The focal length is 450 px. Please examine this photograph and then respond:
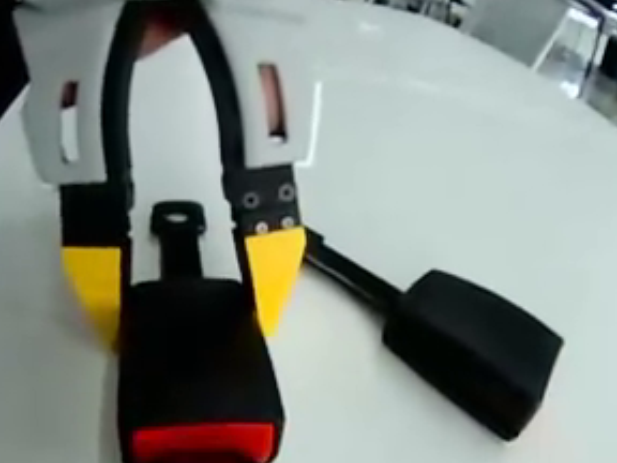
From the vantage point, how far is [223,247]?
8.75 inches

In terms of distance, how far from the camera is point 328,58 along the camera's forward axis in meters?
0.604

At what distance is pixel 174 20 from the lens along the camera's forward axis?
0.141m

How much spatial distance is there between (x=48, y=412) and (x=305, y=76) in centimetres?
14.7

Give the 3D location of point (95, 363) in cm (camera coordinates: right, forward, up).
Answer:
(-8.0, 15.2, -4.8)

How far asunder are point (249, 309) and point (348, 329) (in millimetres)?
55

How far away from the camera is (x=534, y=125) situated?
591 mm

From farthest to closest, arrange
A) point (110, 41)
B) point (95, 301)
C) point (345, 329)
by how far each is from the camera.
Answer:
1. point (345, 329)
2. point (95, 301)
3. point (110, 41)

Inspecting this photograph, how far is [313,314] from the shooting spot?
197 millimetres

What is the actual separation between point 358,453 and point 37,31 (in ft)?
0.574

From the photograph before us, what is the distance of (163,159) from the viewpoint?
289 mm

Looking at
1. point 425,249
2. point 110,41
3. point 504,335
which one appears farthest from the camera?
point 425,249

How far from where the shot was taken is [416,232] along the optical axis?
270mm

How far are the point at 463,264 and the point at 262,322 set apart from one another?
0.141m

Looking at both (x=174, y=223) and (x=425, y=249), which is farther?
(x=425, y=249)

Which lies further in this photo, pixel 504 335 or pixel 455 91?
pixel 455 91

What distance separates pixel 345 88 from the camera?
48.9 centimetres

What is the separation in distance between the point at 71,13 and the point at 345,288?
0.162 m

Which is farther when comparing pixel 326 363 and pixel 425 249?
pixel 425 249

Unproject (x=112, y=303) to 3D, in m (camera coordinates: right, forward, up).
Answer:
(-0.069, 0.148, -0.024)

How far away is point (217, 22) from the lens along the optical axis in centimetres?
13.0

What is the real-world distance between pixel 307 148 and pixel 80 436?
0.411 ft

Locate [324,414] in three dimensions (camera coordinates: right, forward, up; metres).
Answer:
(0.008, 0.156, -0.065)
